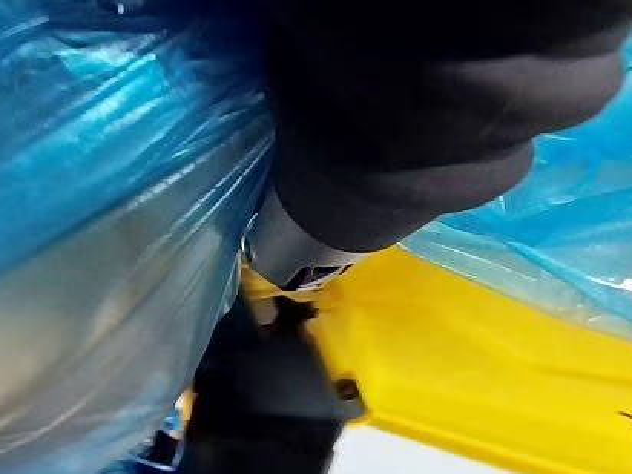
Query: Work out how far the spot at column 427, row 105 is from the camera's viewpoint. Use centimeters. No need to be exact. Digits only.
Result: 7
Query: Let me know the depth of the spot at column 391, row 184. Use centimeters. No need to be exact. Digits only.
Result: 9
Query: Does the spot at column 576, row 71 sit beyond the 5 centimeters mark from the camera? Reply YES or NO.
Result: YES
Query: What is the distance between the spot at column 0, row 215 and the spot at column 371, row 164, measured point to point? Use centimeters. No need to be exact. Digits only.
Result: 8
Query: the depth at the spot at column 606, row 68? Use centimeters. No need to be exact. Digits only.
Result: 7
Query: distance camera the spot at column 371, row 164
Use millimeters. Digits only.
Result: 85
